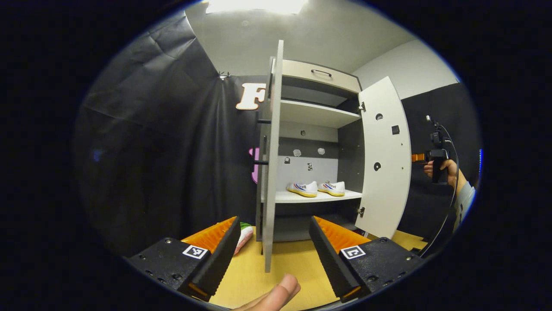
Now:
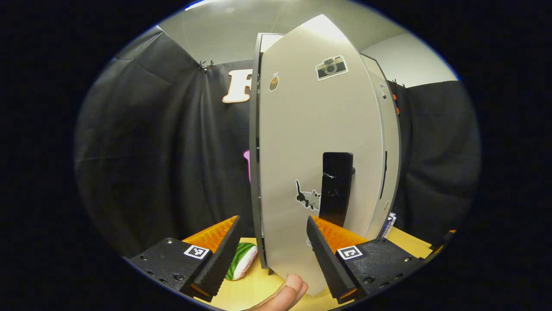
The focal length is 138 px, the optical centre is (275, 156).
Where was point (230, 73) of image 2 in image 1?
[243, 85]
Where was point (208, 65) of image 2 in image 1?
[225, 76]
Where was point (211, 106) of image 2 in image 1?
[225, 110]
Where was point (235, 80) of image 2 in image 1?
[247, 91]
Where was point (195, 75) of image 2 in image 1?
[214, 83]
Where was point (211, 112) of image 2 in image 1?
[225, 116]
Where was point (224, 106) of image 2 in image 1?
[236, 112]
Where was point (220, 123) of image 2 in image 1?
[232, 125]
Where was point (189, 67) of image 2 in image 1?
[212, 75]
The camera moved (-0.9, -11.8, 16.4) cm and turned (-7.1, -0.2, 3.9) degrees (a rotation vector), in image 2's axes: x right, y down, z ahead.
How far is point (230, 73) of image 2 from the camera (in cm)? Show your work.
Same point in image 1: (243, 85)
Lens distortion: too large to triangulate
Depth ≈ 68.5 cm
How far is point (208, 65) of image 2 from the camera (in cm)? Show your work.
Same point in image 1: (225, 76)
Lens distortion: too large to triangulate
Depth ≈ 68.3 cm
